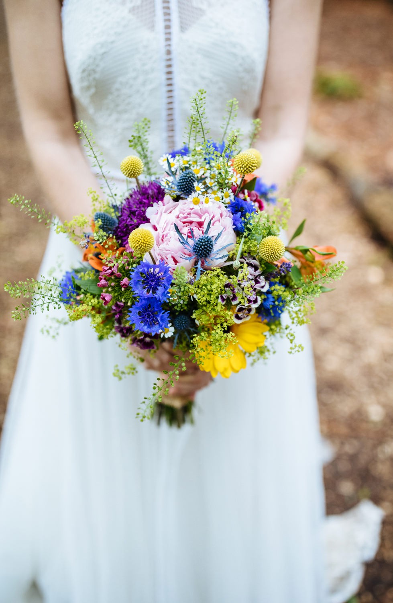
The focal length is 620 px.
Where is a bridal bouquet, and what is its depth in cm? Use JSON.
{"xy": [186, 259], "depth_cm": 61.9}
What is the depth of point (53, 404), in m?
0.95
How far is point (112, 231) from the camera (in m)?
0.68
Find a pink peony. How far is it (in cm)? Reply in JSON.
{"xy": [185, 223], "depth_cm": 62.6}
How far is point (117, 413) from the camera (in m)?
0.93
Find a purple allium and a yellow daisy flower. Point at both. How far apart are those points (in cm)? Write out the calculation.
Purple allium: pixel (137, 209), depth ≈ 65.8 cm
Yellow daisy flower: pixel (243, 342), depth ≈ 65.9 cm
Offset in the image plane ≈ 18.3 cm
Depth offset = 65.9 - 65.8 = 0.1 cm
Total distance = √(offset in the image plane² + depth offset²) = √(18.3² + 0.1²) = 18.3 cm
